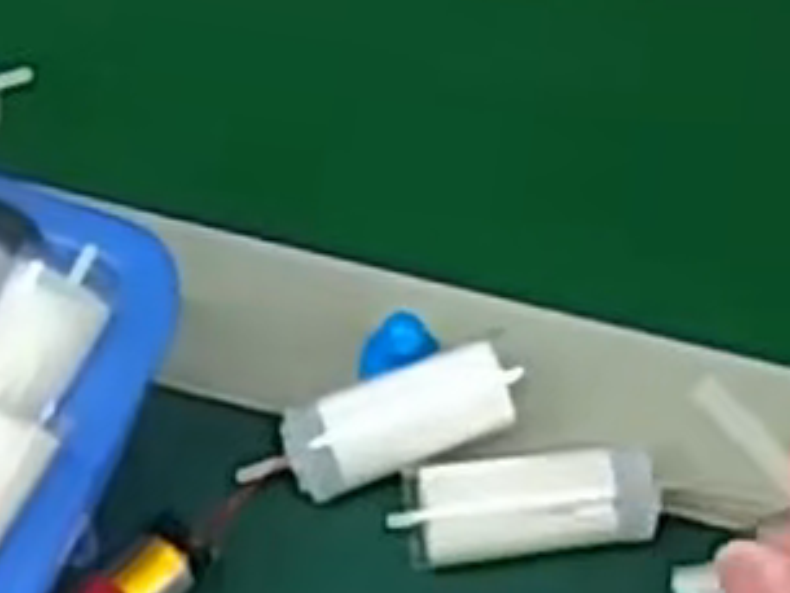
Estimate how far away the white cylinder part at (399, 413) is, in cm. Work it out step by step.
Endpoints: (244, 481), (524, 369)
True size ≈ 6.2 cm
Apparent size = √((524 − 244)² + (481 − 369)²) = 302 px
Focal length ≈ 2050 px
Depth = focal length × true size / apparent size = 2050 × 6.2 / 302 = 42.1 cm
